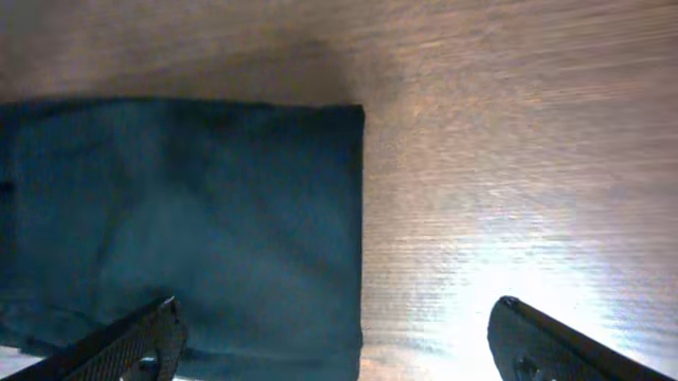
* **end effector to the black garment at column 184, row 199 axial:** 10.6 cm
* **the black garment at column 184, row 199 side relative to gripper (left/right):** left
